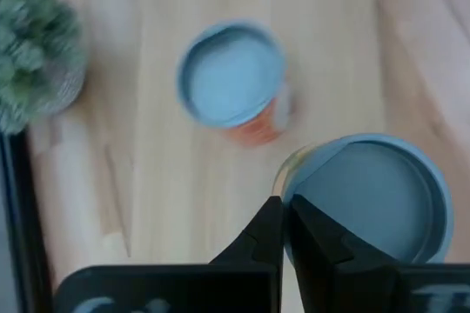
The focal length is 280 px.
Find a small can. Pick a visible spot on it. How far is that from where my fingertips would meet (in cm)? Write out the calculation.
Where the fingertips would meet: pixel (285, 209), depth ≈ 11.0 cm
Small can: pixel (232, 86), depth ≈ 16.1 cm
Forward = object depth - fingertip depth = 16.1 - 11.0 = 5.1 cm
Right of the fingertips ≈ -2.5 cm
Down from the fingertips ≈ -6.1 cm
Total distance = √(forward² + right² + down²) = √(5.1² + (-2.5)² + (-6.1)²) = 8.3 cm
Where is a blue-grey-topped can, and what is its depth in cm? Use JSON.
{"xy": [365, 176], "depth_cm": 11.5}
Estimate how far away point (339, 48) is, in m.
0.204
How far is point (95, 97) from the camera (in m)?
0.305
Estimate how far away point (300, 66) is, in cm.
20.8
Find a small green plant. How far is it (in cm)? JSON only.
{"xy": [29, 29], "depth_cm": 22.0}
